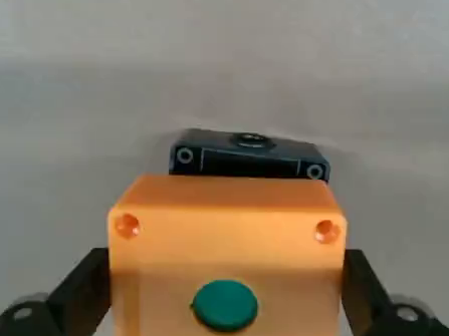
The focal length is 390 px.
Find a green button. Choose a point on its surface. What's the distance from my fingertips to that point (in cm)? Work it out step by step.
Where the fingertips would meet: pixel (230, 255), depth ≈ 15.6 cm
Green button: pixel (224, 306), depth ≈ 12.9 cm
Forward = object depth - fingertip depth = 12.9 - 15.6 = -2.7 cm
Right of the fingertips ≈ 0.0 cm
Down from the fingertips ≈ 0.8 cm
Distance = sqrt(forward^2 + right^2 + down^2) = sqrt((-2.7)^2 + 0.0^2 + 0.8^2) = 2.8 cm
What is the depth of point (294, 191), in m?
0.14
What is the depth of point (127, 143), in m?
0.20
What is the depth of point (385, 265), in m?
0.21
